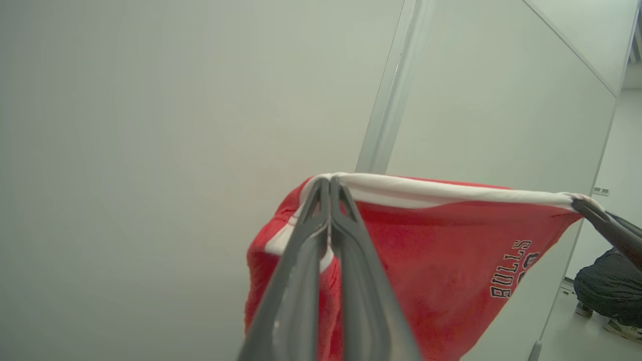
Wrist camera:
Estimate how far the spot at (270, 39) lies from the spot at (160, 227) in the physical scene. Around 33.2 centimetres.
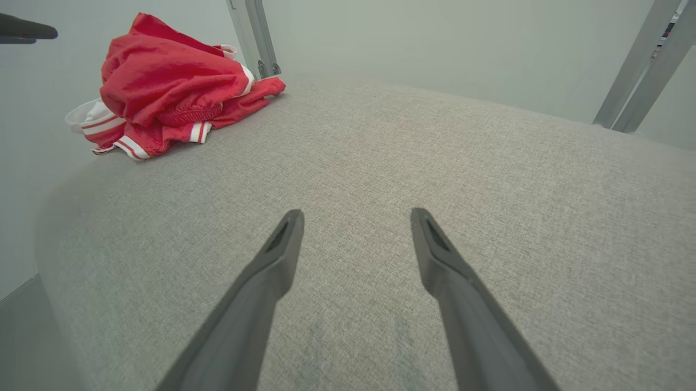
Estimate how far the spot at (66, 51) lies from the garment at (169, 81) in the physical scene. Around 43.5 centimetres.
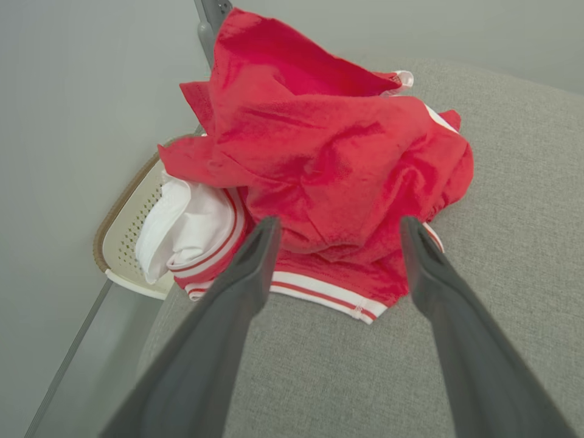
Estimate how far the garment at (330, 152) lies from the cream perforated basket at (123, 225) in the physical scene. Around 48.6 centimetres.
